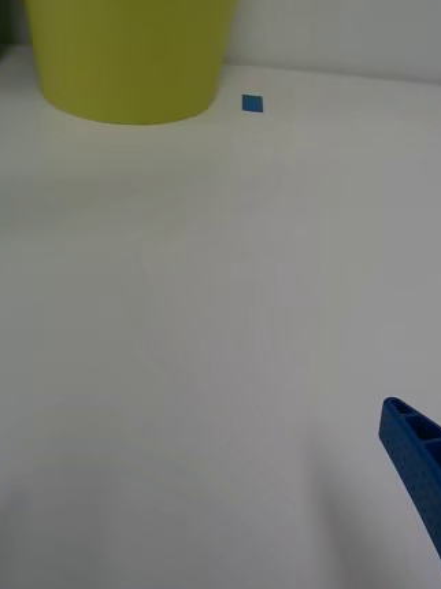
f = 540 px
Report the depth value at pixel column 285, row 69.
About 56.2 cm from the camera.
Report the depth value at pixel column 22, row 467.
About 19.0 cm from the camera.
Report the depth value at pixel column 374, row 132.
About 45.8 cm from the camera.
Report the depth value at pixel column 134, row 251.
About 29.2 cm from the camera.
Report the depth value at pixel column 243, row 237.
About 31.5 cm from the camera.
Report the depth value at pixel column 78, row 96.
About 40.6 cm from the camera.
